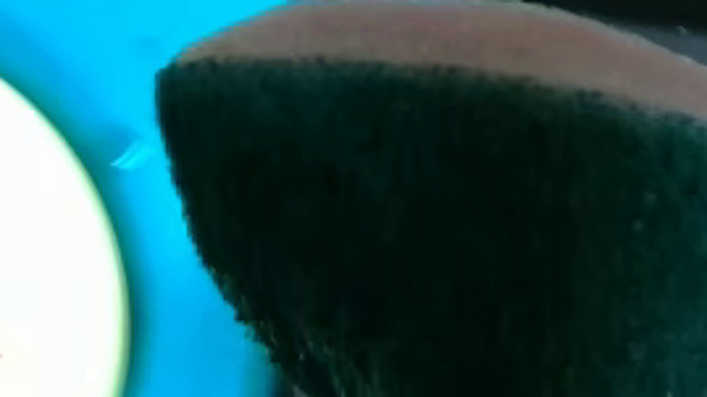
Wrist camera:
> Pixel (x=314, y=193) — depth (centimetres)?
I'd say 6.7 cm.
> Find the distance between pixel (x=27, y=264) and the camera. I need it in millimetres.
Approximately 283 mm.
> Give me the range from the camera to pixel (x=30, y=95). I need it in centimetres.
Somewhere near 28.6 cm.
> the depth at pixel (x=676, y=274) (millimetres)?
It's roughly 65 mm from the lens.
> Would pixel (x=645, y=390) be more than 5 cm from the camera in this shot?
yes
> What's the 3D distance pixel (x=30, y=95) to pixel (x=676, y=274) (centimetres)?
About 25.9 cm.
